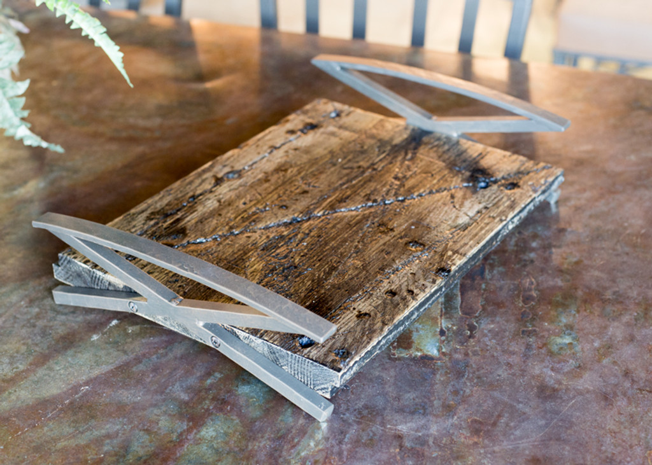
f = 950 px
Need the farther of the metal handle at pixel (186, 268) and the reclaimed wood plank at pixel (336, 224) from the camera.
reclaimed wood plank
Out of the metal handle at pixel (186, 268) and the reclaimed wood plank at pixel (336, 224), which has the greater longest dimension?
reclaimed wood plank
Is the width of the reclaimed wood plank at pixel (336, 224) above 30 centimeters? (Y/N)
N.
